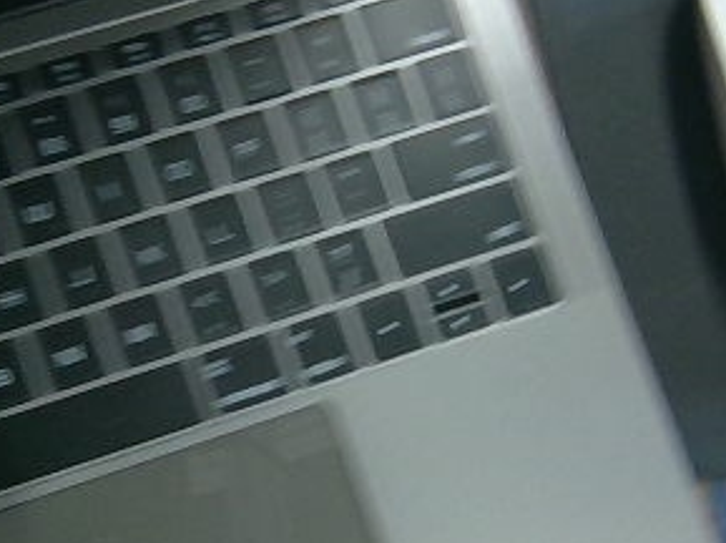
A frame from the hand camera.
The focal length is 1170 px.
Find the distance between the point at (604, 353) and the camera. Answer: About 33.0 cm
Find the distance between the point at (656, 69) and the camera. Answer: About 34.8 cm
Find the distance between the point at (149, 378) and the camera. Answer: About 30.1 cm
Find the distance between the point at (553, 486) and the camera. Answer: About 32.0 cm
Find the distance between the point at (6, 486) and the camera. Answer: About 28.8 cm
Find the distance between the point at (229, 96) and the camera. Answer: About 31.9 cm
